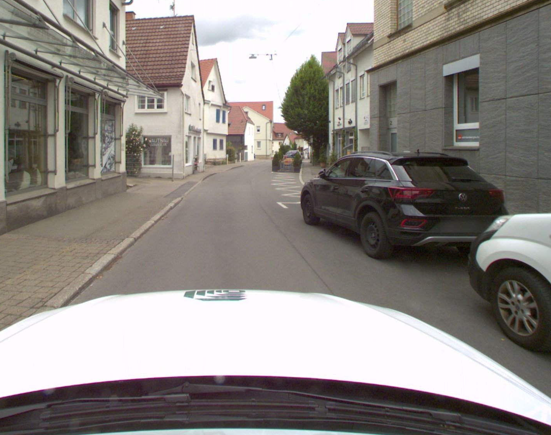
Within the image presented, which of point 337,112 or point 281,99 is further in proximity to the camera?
point 281,99

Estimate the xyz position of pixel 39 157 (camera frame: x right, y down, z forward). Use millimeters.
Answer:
(-5279, -1250, 7582)

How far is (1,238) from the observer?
5.70 meters

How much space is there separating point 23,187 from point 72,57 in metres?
3.33

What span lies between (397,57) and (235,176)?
43.2 feet

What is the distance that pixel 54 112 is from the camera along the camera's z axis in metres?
7.46

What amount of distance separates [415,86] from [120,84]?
908 cm

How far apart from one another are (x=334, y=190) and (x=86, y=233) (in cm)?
450

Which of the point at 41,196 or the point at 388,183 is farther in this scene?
the point at 41,196

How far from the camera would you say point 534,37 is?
6.87 meters

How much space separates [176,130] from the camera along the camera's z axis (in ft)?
62.4

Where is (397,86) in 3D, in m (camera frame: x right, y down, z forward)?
(3.40, -3.67, 10.92)

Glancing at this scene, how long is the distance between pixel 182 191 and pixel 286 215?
6142 millimetres

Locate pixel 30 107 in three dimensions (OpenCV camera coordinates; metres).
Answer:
(-5.25, -2.26, 7.07)

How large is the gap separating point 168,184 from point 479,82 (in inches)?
504

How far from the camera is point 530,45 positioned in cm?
697

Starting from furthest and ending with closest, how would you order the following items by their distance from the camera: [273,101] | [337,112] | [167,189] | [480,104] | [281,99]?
[273,101], [281,99], [337,112], [167,189], [480,104]

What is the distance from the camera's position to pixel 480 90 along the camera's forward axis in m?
8.15

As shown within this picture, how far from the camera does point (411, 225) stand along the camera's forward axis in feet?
17.7

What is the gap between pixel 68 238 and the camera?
237 inches

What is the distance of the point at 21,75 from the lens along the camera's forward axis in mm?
6265

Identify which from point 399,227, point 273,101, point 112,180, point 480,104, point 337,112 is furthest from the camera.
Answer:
point 273,101

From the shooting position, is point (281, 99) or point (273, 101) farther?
point (273, 101)
